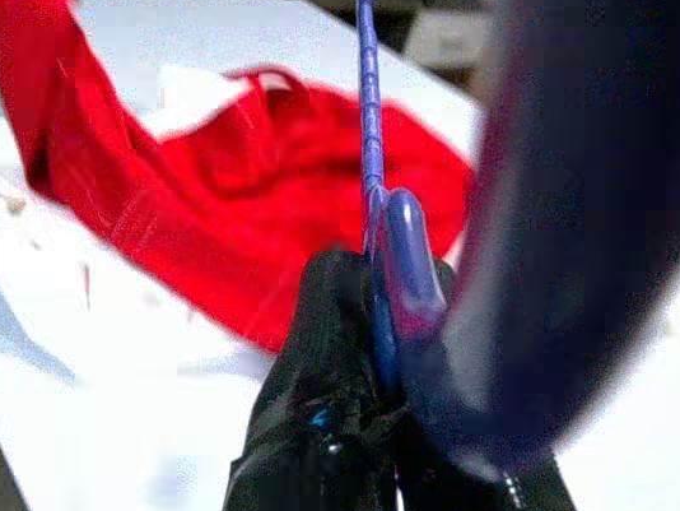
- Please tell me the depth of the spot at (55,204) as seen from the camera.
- 11.7 in.
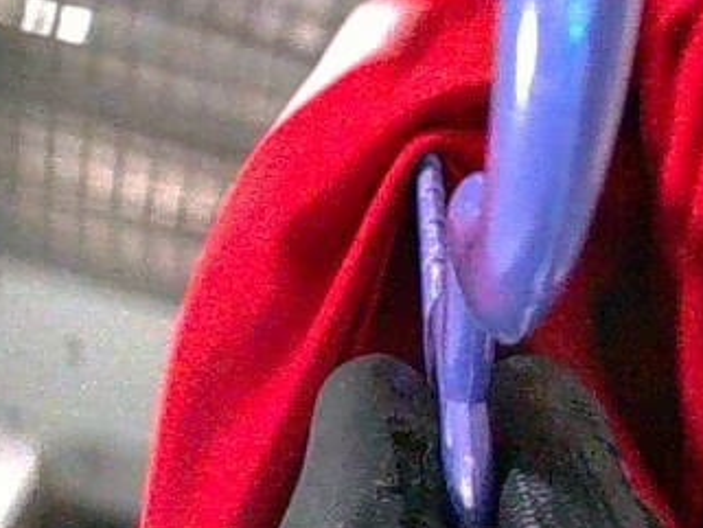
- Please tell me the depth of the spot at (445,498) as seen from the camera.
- 2.8 in.
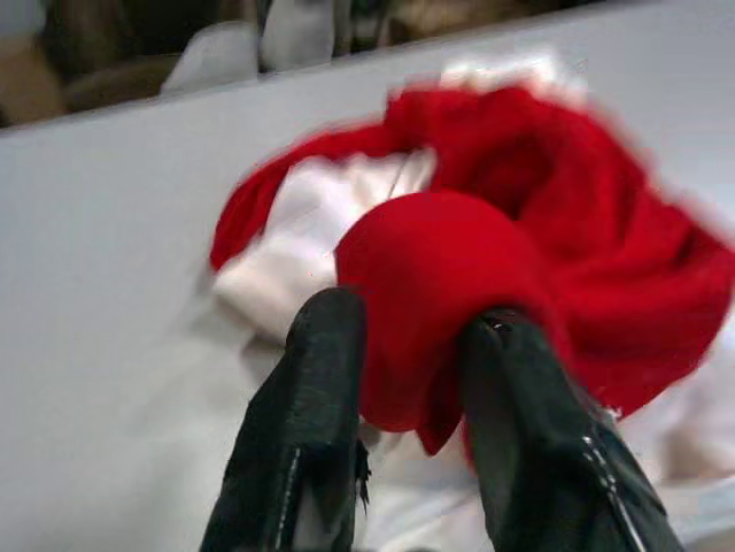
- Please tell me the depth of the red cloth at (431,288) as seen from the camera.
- 3.5 in.
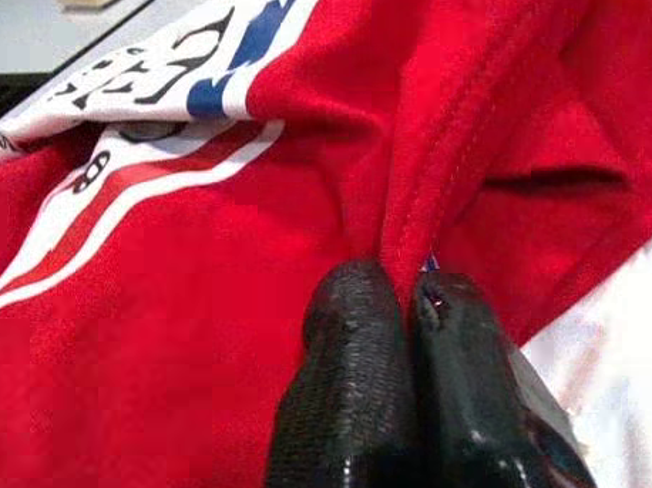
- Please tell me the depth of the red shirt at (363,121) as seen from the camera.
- 4.3 in.
